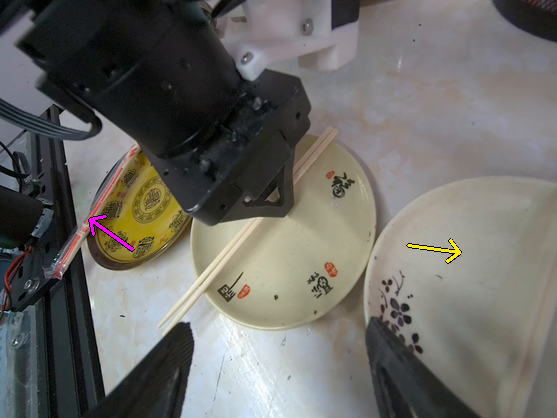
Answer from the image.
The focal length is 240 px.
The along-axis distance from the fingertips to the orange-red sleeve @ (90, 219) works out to 15 centimetres.
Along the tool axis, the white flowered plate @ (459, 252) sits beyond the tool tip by 6 centimetres.
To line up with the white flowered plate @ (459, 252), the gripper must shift right.
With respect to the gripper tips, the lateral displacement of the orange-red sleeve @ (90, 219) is 20 centimetres to the left.
